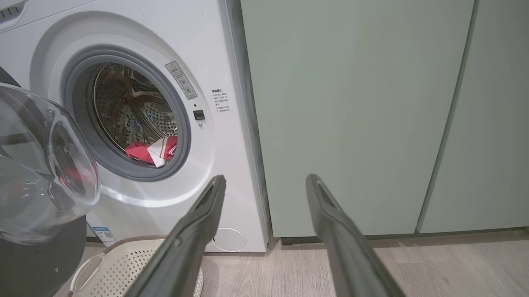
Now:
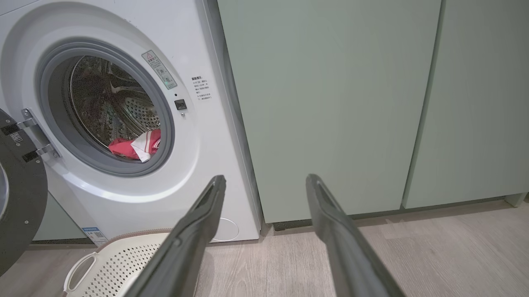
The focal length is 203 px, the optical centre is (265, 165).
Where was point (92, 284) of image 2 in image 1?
[98, 285]
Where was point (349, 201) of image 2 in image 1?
[362, 220]
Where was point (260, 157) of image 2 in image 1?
[273, 171]
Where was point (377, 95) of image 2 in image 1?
[397, 116]
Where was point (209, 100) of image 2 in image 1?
[227, 112]
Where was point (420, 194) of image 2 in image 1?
[437, 217]
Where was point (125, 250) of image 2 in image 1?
[132, 253]
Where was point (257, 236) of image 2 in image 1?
[264, 249]
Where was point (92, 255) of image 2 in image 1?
[100, 256]
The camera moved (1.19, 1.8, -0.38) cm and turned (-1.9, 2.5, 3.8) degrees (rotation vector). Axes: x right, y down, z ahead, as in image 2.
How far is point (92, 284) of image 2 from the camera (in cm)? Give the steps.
In image 1: (98, 285)
Lens distortion: too large to triangulate
Depth by eye: about 55.0 cm
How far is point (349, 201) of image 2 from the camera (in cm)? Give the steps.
In image 1: (362, 220)
Lens distortion: small
With the camera's turn undone = (362, 220) rotated by (1.9, -2.5, -3.8) degrees = (354, 206)
Disparity in x = 354 - 349 = 5 px, too small to triangulate
Depth by eye: about 61.3 cm
